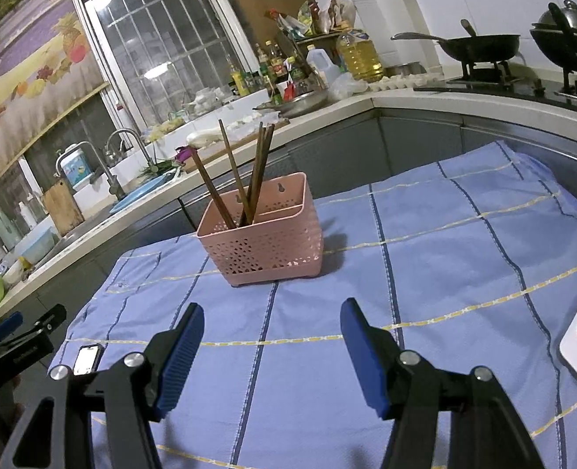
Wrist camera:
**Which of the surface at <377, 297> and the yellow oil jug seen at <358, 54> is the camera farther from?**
the yellow oil jug seen at <358, 54>

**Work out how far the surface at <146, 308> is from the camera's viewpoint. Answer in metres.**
approx. 0.444 metres

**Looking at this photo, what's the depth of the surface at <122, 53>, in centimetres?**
approx. 106.2 centimetres

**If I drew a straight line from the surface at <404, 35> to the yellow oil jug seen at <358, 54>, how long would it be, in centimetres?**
approx. 49.6 centimetres

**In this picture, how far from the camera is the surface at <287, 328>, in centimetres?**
approx. 32.2 centimetres

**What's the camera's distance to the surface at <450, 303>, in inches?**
approx. 10.1 inches

